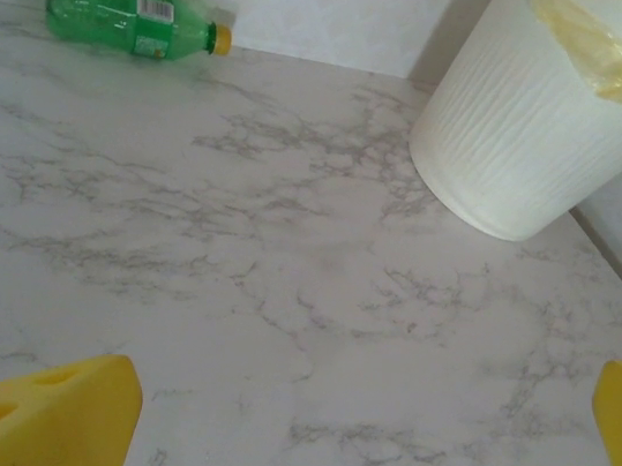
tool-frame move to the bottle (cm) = left: 22 / up: 5 / forward: 38
